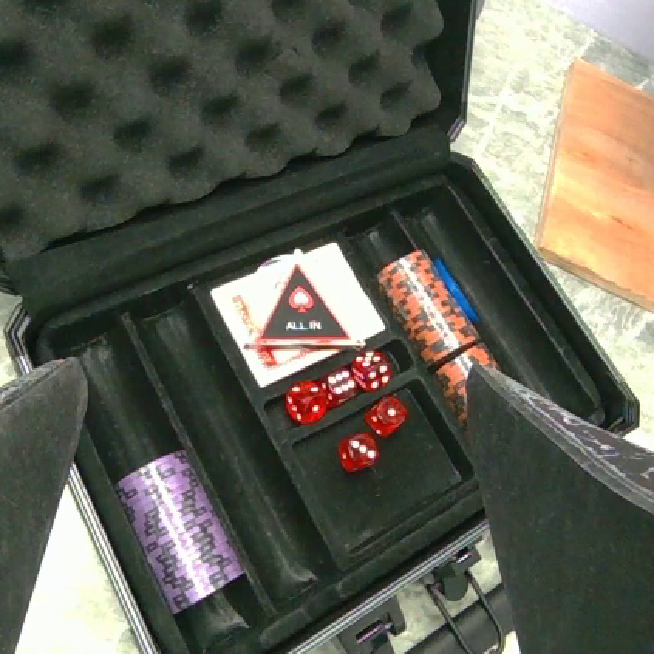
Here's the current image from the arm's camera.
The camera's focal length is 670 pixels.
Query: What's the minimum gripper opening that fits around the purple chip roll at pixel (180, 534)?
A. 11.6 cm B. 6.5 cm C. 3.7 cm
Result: C
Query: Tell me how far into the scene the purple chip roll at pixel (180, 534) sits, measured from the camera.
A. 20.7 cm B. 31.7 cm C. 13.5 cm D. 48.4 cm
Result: B
